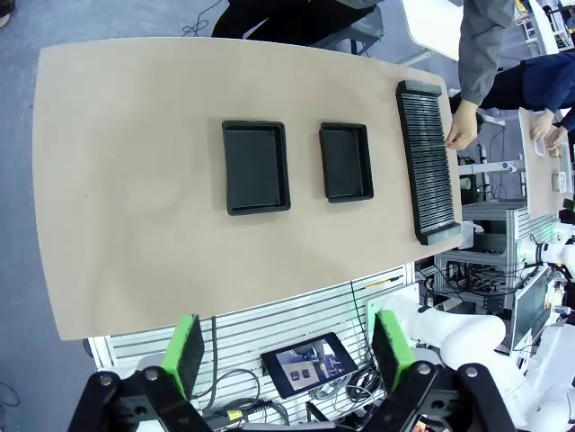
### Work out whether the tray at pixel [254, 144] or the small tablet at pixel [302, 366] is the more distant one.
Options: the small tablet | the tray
the small tablet

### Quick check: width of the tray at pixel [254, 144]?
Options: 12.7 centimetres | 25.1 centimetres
12.7 centimetres

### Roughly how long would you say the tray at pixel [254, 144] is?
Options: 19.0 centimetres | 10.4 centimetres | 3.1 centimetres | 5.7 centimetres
19.0 centimetres

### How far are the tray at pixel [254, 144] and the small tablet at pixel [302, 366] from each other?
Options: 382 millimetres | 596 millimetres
596 millimetres

